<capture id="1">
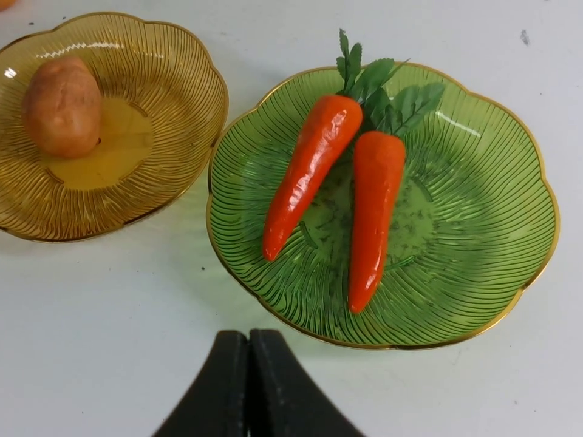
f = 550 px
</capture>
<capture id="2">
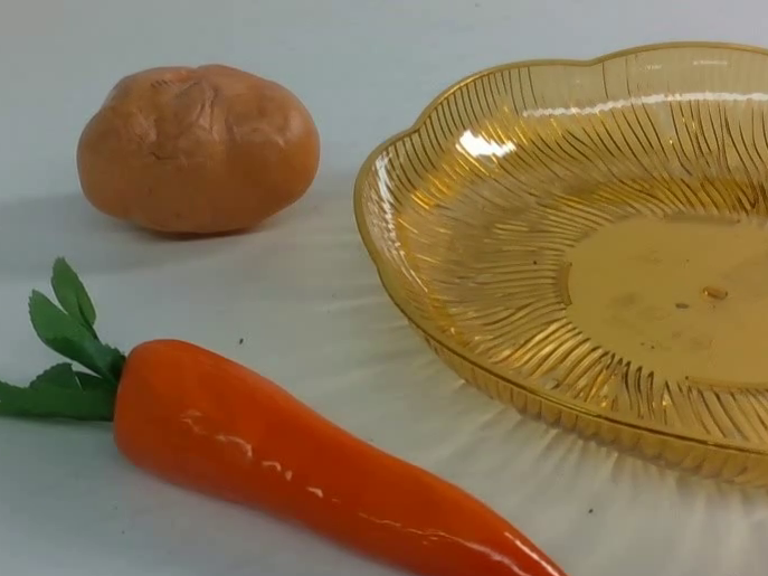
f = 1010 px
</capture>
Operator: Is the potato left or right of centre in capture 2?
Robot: Left
